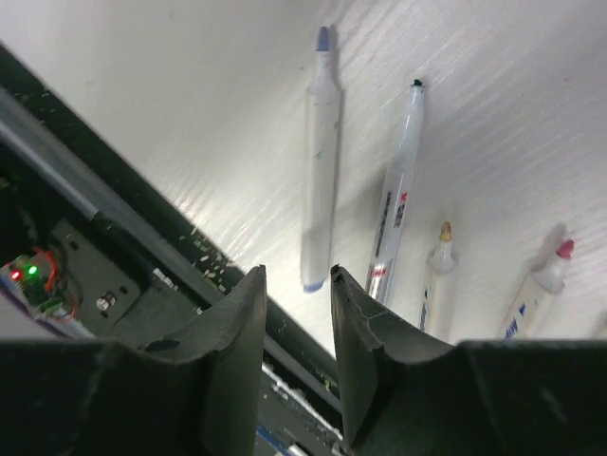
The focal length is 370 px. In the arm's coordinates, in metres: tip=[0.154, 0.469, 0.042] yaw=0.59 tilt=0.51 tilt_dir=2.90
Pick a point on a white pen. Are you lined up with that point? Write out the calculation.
White pen: pixel (399, 176)
Going straight down, the gripper lands at: (319, 238)
Gap right in the picture ~ 0.032 m
Gap up in the picture ~ 0.037 m
Picture right, in the arm's axes = (cos(yaw), sin(yaw)) = (cos(0.59), sin(0.59)) = (0.831, 0.556)
Picture up, in the arm's axes = (-sin(yaw), cos(yaw)) = (-0.556, 0.831)
Move = gap right * picture right + gap up * picture up = 0.032 * (0.831, 0.556) + 0.037 * (-0.556, 0.831) = (0.006, 0.049) m
Target = tip + move = (0.154, 0.469) + (0.006, 0.049) = (0.160, 0.518) m
Distance to move = sqrt(0.006**2 + 0.049**2) = 0.049 m
Lined up (within 0.02 m)? 0.049 >= 0.02, so no
